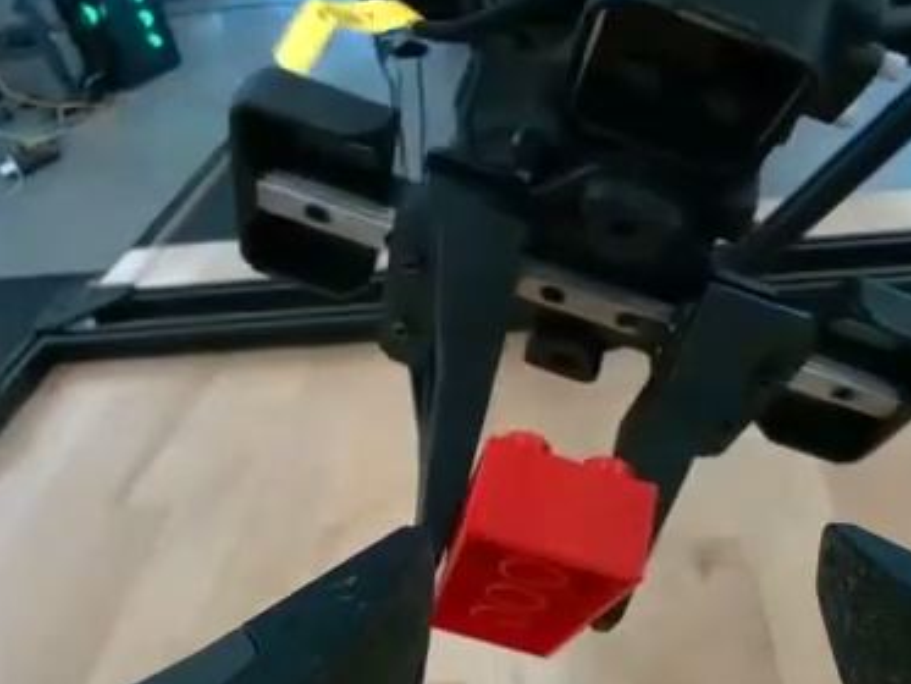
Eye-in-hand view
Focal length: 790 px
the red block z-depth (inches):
5.2
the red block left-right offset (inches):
left 0.4
